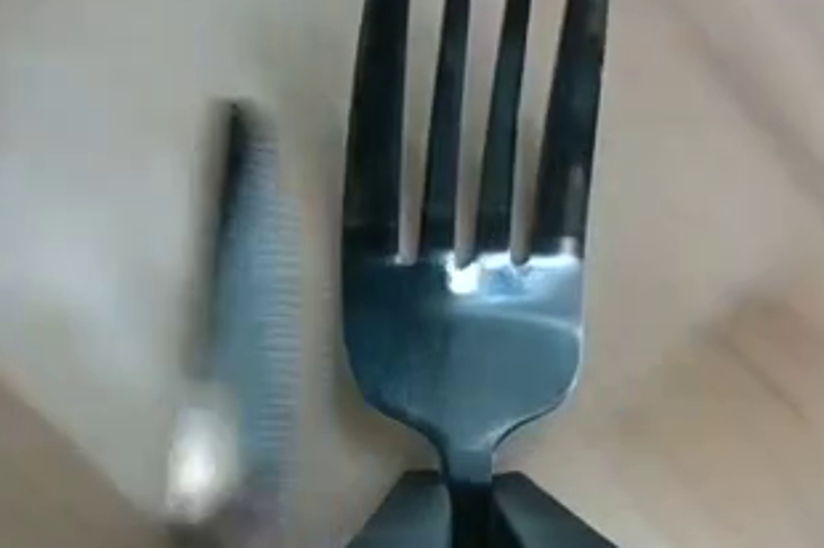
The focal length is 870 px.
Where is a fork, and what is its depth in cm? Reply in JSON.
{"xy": [463, 312], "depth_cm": 10.2}
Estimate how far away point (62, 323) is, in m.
0.103
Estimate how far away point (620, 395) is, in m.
0.110
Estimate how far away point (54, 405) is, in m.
0.105
